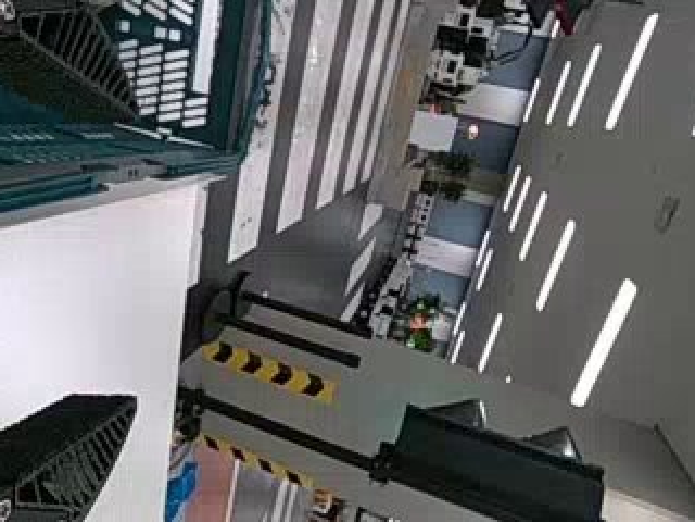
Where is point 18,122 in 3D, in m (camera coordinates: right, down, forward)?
(-0.271, -0.114, 0.367)

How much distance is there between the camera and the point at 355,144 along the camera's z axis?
507.6 cm

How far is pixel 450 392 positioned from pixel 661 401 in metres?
1.332

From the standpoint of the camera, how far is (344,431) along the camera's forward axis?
266.8cm

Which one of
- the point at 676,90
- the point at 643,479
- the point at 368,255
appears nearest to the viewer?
the point at 643,479

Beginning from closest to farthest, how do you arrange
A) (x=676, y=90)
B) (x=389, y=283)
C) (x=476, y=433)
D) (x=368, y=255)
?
(x=476, y=433) < (x=676, y=90) < (x=368, y=255) < (x=389, y=283)

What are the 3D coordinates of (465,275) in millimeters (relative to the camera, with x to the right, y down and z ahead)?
(3996, 479, 16377)

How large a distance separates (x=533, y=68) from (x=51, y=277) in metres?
16.030

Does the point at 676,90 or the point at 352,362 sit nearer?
the point at 352,362

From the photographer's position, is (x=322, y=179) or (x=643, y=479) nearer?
(x=643, y=479)

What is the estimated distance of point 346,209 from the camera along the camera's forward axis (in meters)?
5.588

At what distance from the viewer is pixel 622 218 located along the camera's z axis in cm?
457.4

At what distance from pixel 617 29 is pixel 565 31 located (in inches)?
67.69

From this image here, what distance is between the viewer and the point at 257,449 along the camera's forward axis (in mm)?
2824

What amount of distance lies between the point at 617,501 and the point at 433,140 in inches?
285.27

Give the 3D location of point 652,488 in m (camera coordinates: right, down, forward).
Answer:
(1.512, 1.131, 2.438)

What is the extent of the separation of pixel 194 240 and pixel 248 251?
2.366 ft

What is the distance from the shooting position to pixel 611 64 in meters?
6.619

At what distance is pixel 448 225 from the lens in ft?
53.521

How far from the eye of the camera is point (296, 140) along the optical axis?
325.0 centimetres

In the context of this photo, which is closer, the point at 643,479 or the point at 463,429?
the point at 463,429

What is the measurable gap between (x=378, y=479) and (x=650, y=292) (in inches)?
113.10

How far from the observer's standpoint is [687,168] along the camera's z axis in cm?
363.1
